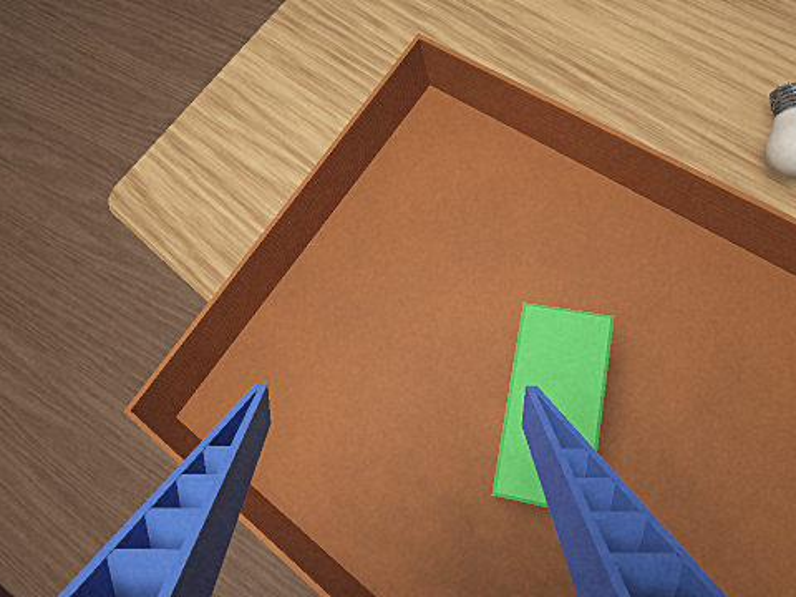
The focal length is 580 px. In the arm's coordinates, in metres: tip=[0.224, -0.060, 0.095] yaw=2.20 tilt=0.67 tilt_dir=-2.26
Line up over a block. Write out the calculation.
Block: at (564, 375)
Going straight down, the gripper lands at: (459, 436)
Error right in the image ≈ 0.044 m
Error up in the image ≈ 0.018 m
Image right, in the arm's axes = (cos(yaw), sin(yaw)) = (cos(2.20), sin(2.20)) = (-0.589, 0.808)
Image up, in the arm's axes = (-sin(yaw), cos(yaw)) = (-0.808, -0.589)
Move = error right × image right + error up × image up = 0.044 × (-0.589, 0.808) + 0.018 × (-0.808, -0.589) = (-0.040, 0.025) m
New position = tip + move = (0.224, -0.060) + (-0.040, 0.025) = (0.184, -0.035) m
Length of the move = √((-0.040)² + 0.025²) = 0.047 m
Lined up already (within 0.02 m)? 0.047 ≥ 0.02, so no
